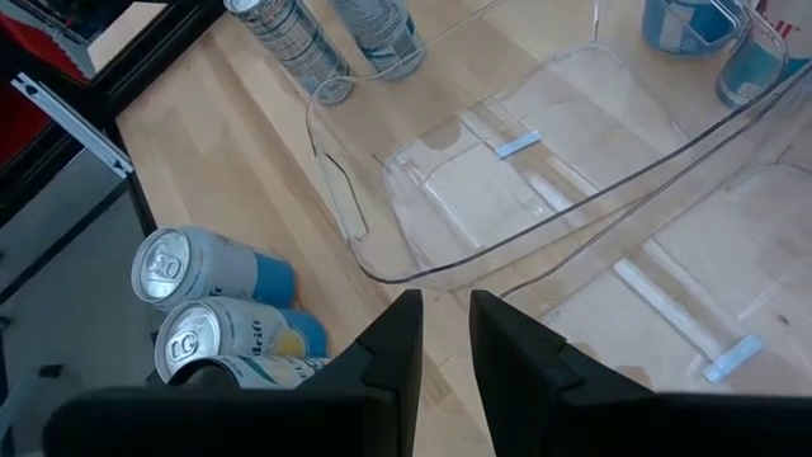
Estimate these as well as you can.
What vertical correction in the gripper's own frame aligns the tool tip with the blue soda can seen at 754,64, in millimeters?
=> 64 mm up.
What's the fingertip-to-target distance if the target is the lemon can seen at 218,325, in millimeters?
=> ~199 mm.
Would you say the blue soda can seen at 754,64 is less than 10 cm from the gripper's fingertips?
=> No.
